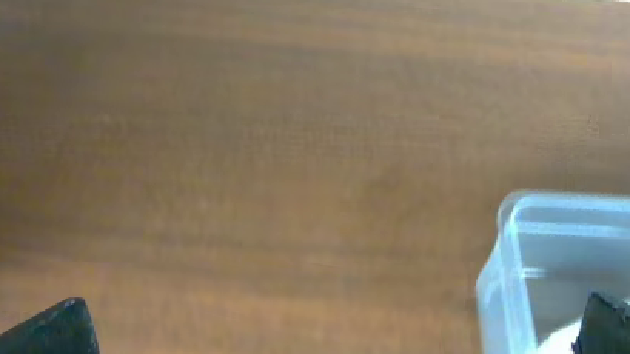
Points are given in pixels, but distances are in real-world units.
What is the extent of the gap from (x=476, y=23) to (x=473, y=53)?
54mm

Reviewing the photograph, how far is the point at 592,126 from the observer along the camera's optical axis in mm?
482

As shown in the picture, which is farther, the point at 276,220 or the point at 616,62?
the point at 616,62

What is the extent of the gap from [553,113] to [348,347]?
0.313 m

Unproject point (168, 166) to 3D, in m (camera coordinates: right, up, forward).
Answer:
(-0.126, 0.009, 0.441)

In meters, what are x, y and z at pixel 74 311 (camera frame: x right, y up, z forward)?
(-0.043, -0.024, 0.093)

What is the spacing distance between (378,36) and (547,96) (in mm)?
191

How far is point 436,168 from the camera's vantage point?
1.468 feet

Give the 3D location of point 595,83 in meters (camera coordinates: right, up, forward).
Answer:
(0.302, 0.100, 0.516)

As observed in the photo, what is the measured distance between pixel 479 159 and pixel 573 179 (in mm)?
87

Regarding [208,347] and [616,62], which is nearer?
[208,347]

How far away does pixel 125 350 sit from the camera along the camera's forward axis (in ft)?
1.166

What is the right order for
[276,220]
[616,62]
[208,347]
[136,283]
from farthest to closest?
1. [616,62]
2. [276,220]
3. [136,283]
4. [208,347]

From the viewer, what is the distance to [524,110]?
491mm

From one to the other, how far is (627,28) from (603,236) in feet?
1.206

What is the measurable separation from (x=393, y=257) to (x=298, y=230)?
0.080 meters

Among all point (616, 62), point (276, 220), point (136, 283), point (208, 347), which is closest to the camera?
point (208, 347)

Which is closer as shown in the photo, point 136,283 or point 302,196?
point 136,283

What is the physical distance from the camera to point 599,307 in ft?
0.288

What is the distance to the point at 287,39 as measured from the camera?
0.539m

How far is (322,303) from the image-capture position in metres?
0.376

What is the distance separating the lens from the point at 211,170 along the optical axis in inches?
17.32

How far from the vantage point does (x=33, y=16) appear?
54.6 cm
